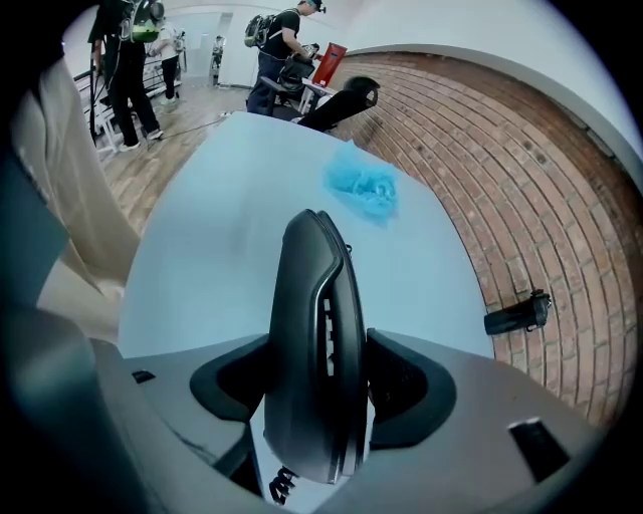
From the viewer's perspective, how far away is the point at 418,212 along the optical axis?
14.01 inches

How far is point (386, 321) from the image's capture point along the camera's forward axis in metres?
0.168

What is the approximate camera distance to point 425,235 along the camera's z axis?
1.035 feet

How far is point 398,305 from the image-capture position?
0.614 ft

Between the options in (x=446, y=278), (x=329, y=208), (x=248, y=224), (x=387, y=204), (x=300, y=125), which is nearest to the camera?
(x=248, y=224)

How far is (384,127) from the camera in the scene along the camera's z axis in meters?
0.863

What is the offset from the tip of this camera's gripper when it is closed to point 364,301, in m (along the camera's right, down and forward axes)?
(0.058, 0.000, 0.062)

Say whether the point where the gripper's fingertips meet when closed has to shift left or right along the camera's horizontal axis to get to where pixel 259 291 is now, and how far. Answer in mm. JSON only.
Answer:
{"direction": "left", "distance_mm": 47}

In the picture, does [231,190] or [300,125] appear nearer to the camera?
[231,190]

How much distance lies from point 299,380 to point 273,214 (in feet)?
0.531

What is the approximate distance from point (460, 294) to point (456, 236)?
282 millimetres

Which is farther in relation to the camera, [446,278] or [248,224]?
[446,278]

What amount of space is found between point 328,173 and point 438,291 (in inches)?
11.63

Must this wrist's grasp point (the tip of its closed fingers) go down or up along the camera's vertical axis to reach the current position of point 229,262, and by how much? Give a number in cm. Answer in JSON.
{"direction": "up", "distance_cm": 4.7}

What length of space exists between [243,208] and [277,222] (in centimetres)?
4.3

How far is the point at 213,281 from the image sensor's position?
0.376 feet

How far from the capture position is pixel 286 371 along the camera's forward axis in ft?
0.261

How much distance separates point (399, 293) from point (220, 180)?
28.3 cm

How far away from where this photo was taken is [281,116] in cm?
101.4

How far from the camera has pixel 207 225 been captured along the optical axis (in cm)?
13.2

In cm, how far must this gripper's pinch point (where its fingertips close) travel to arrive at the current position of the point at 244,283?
7.0

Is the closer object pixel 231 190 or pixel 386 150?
pixel 231 190

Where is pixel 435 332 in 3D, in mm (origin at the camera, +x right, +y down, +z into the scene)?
(186, 125, 197)

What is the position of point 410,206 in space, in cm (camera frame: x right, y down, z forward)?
(23.2, -12.9, 35.0)

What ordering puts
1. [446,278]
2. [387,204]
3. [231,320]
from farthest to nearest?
[446,278] > [387,204] > [231,320]

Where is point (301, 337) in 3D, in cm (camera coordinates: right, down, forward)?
(-1.1, 5.0, 8.6)

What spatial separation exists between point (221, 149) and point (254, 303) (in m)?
0.241
